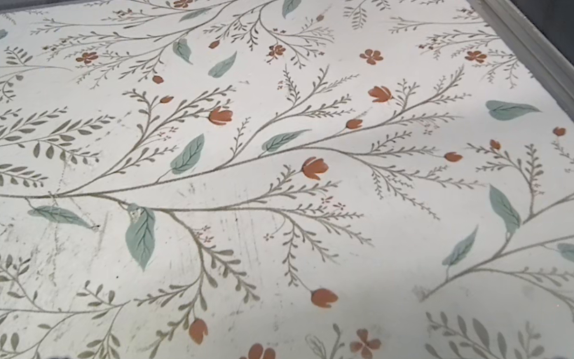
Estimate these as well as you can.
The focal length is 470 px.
(1) Which of these two is further from the camera: the spot at <356, 81>, the spot at <96, 341>?
Solution: the spot at <356, 81>
(2) Which of these two is further from the camera: the spot at <179, 204>, the spot at <482, 10>?
Solution: the spot at <482, 10>
(3) i need the depth for the spot at <86, 265>
Solution: 24.5 centimeters
